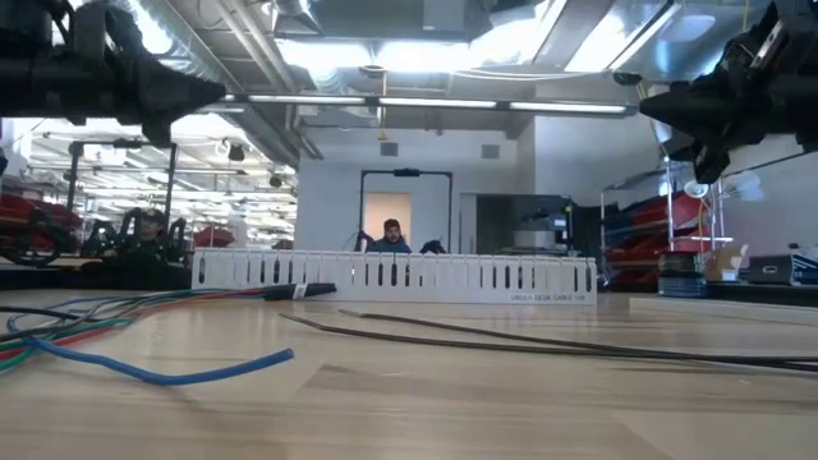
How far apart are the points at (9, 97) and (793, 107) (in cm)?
69.1
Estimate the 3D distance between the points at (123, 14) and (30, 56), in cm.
8.9
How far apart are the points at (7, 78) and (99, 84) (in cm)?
9.4
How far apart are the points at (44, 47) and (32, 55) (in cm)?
4.3
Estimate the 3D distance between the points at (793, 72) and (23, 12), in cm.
66.1
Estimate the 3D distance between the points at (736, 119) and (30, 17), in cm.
67.9
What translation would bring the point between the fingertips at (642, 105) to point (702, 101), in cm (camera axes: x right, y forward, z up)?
3.6, -3.3, -0.6
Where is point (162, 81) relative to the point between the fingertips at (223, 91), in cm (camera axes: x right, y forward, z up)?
-4.7, -2.7, 0.1
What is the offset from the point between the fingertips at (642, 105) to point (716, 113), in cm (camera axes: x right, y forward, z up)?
4.6, -3.8, -1.8
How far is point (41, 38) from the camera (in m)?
0.401
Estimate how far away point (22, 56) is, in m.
0.377
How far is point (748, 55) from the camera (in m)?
0.402
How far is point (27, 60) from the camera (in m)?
0.375
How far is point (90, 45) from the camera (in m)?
0.327
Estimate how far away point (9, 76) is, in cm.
36.9
